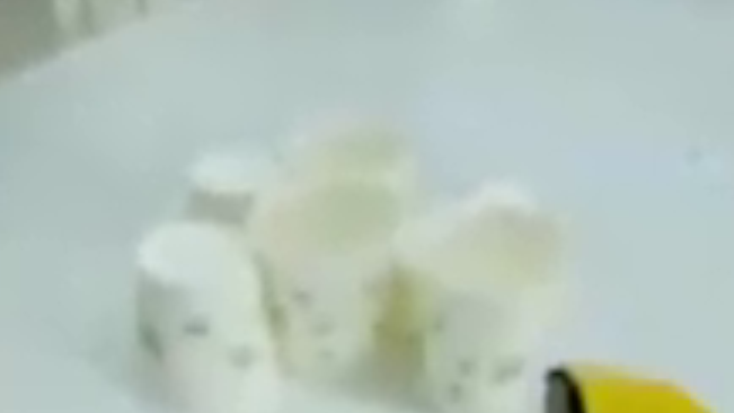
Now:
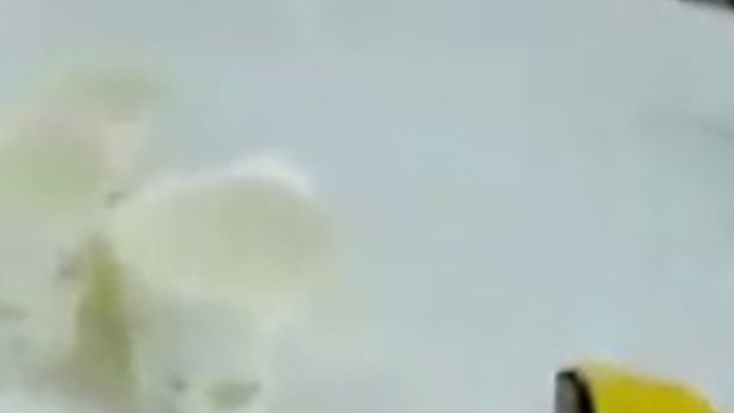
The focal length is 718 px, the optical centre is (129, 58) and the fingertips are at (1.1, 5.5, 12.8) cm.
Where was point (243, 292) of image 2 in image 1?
[516, 291]
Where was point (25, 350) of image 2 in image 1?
[331, 358]
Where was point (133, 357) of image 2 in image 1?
[426, 353]
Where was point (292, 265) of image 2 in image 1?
[545, 268]
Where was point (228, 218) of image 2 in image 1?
[488, 238]
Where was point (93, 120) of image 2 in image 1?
[373, 171]
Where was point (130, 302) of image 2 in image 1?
[422, 312]
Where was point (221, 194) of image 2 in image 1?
[482, 220]
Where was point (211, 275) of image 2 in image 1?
[481, 283]
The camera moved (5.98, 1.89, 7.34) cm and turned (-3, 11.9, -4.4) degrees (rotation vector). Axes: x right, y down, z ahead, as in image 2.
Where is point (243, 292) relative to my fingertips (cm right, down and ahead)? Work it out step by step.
Match in image 1: (516, 291)
Lens distortion: too large to triangulate
Depth ≈ 20.5 cm
Right of the camera ≈ 3.4 cm
Down from the camera ≈ 7.0 cm
Offset = (right, down, depth) - fingertips = (3.4, 7.0, 20.5) - (1.1, 5.5, 12.8) = (2.3, 1.5, 7.7) cm
Between the fingers? no
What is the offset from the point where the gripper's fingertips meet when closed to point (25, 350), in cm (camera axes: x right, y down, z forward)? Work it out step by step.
Match in image 1: (331, 358)
Lens distortion: too large to triangulate
Depth ≈ 26.2 cm
Right of the camera ≈ -4.1 cm
Down from the camera ≈ 11.4 cm
Offset = (right, down, depth) - fingertips = (-4.1, 11.4, 26.2) - (1.1, 5.5, 12.8) = (-5.2, 5.9, 13.4) cm
Between the fingers? no
